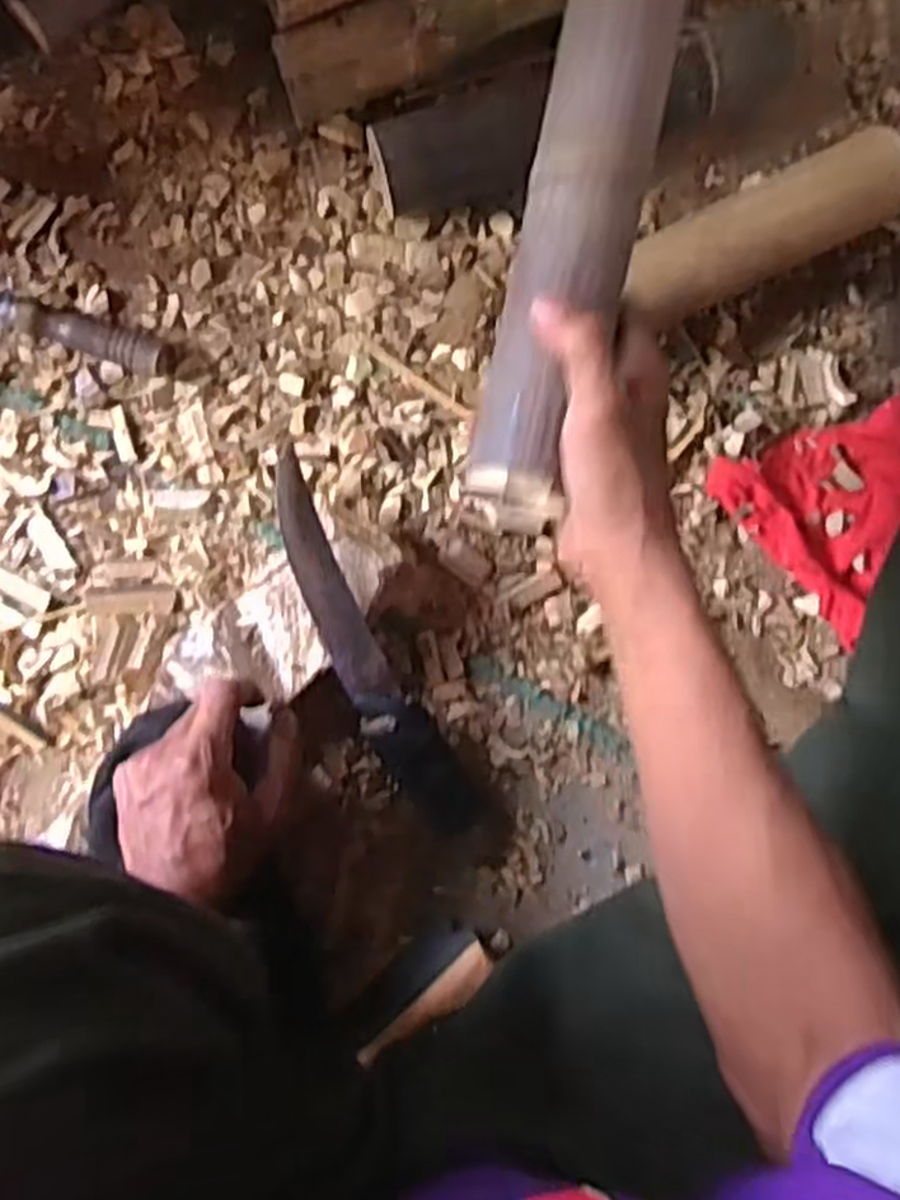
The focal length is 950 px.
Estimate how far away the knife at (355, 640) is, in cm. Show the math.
Edges: (275, 477), (466, 829)
Actual size parallel to the image plane ≈ 25.9 cm
Size in pixels = sqrt((466 - 275)^2 + (829 - 477)^2) = 400 px
Depth = focal length * actual size / size in pixels = 950 * 25.9 / 400 = 61.5 cm
